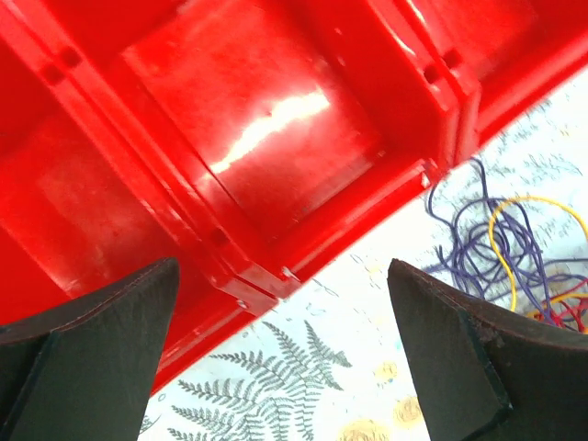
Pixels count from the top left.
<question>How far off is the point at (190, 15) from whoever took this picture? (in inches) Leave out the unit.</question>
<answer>8.0</answer>
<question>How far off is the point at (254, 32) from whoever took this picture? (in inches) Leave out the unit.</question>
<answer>8.2</answer>
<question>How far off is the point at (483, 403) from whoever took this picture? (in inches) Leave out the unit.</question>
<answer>3.1</answer>
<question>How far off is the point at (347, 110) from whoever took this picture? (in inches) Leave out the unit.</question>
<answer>8.7</answer>
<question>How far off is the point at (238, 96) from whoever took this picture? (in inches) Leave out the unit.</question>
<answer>8.4</answer>
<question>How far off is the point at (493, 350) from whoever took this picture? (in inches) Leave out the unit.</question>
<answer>2.9</answer>
